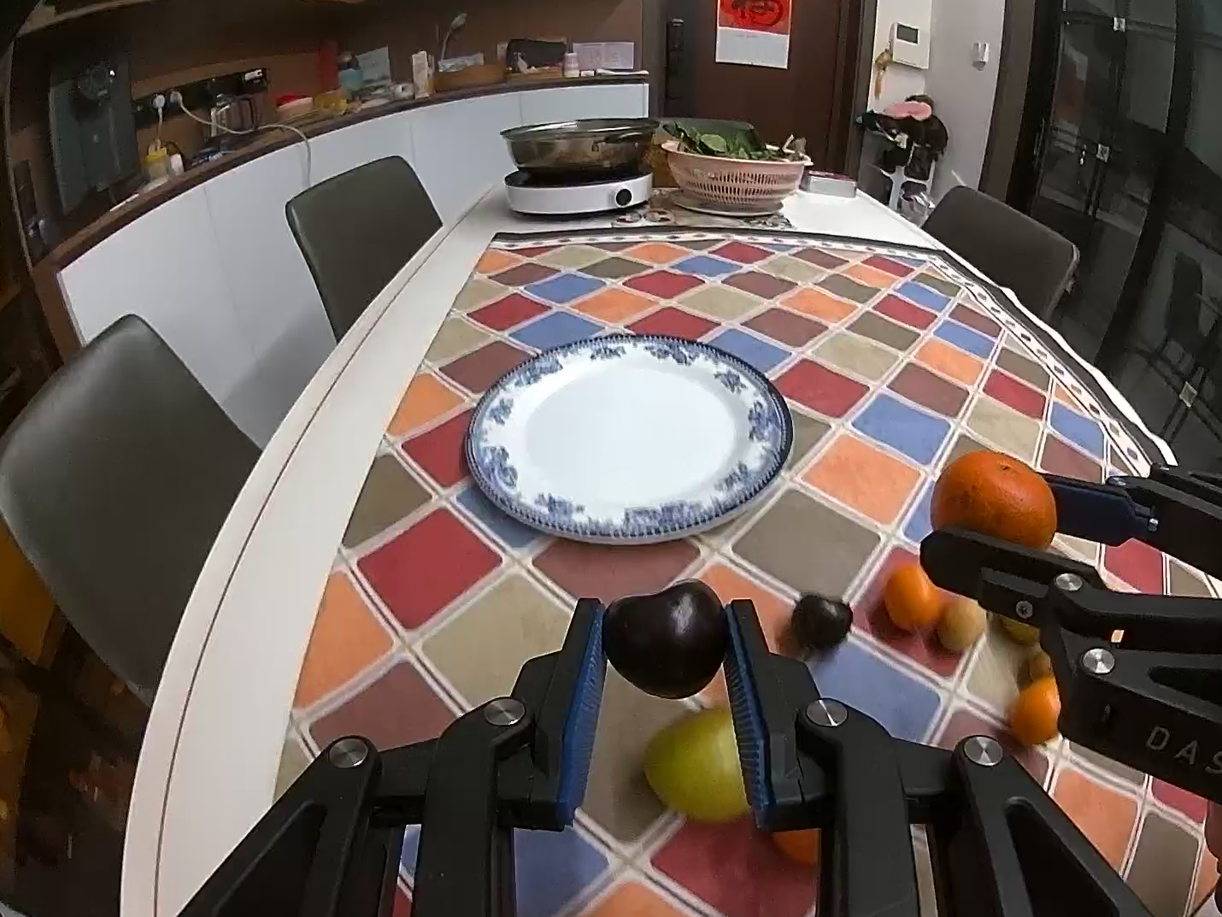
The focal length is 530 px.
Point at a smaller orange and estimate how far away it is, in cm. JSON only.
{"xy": [1033, 720], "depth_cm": 18.1}
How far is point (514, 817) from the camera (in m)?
0.062
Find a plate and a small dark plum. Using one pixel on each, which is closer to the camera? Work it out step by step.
Plate: pixel (619, 438), depth ≈ 34.6 cm
Small dark plum: pixel (667, 639), depth ≈ 10.3 cm
Compare the depths: 10.3 < 34.6
Closer: small dark plum
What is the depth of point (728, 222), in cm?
73.5
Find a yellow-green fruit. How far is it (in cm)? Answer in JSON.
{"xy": [691, 762], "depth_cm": 16.0}
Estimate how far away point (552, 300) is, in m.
0.512
